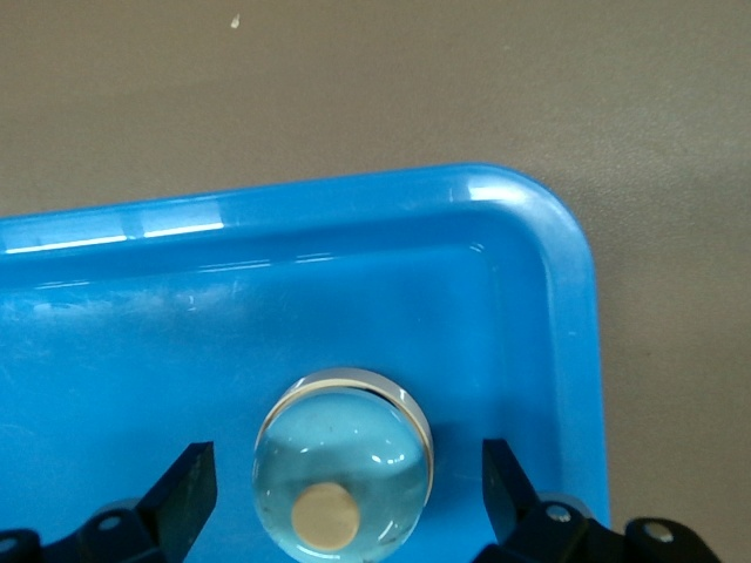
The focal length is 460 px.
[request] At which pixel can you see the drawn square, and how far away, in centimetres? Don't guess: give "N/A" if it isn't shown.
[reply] N/A
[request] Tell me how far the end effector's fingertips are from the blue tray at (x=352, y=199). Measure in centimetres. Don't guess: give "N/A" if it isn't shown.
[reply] 9.0
